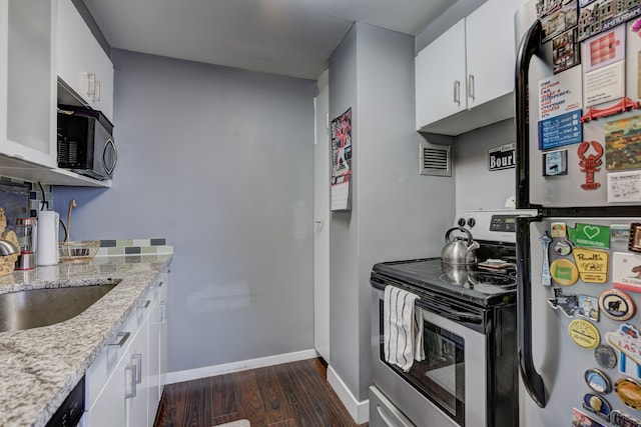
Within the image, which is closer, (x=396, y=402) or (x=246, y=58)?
(x=396, y=402)

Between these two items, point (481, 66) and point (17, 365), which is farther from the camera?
point (481, 66)

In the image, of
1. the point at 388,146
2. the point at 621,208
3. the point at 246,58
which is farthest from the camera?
the point at 246,58

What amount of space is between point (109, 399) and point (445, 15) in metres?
2.33

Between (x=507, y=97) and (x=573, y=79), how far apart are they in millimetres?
682

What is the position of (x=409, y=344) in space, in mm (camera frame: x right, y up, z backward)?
(385, -570, -1287)

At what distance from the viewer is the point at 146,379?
1.40m

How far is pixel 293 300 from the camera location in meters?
2.52

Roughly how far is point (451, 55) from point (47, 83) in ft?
6.20

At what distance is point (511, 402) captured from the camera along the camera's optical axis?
1.04 metres

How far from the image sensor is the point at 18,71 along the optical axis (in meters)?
1.05

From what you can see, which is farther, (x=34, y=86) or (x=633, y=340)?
(x=34, y=86)

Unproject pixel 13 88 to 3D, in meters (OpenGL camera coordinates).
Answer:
(-1.05, 0.43, -1.01)

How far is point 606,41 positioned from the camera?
2.20 feet

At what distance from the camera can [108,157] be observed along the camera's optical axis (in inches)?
72.4

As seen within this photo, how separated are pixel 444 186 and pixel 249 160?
1491 millimetres

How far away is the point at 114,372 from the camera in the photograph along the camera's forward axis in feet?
3.06

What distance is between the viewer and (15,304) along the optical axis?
120cm

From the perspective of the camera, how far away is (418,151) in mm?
1940

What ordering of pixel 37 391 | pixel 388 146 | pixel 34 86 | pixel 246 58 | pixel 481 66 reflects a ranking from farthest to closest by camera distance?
pixel 246 58 > pixel 388 146 > pixel 481 66 > pixel 34 86 > pixel 37 391

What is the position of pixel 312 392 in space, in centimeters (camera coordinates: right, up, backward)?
(-5, -125, -206)

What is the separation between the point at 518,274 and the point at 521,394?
359 mm

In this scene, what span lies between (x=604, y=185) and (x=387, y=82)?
56.2 inches
